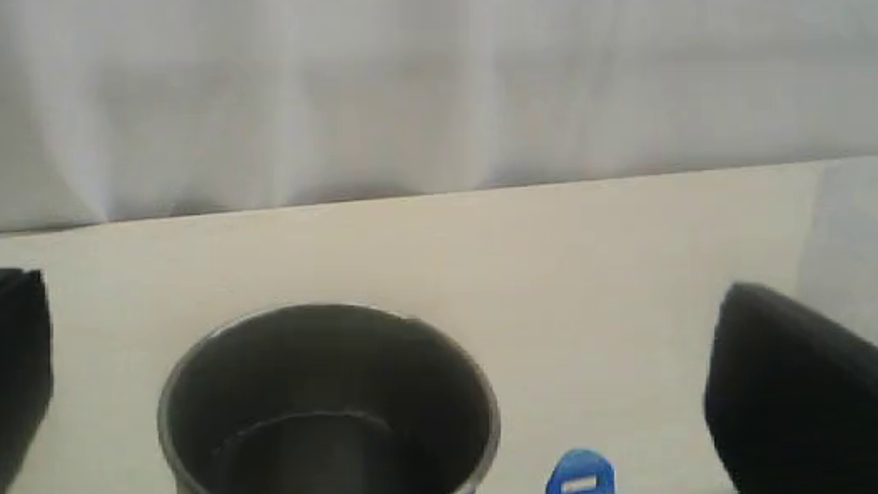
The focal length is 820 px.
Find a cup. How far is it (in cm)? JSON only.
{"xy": [329, 431], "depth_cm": 26.2}
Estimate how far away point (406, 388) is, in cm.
25.4
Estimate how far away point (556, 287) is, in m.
0.54
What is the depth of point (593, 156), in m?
0.69
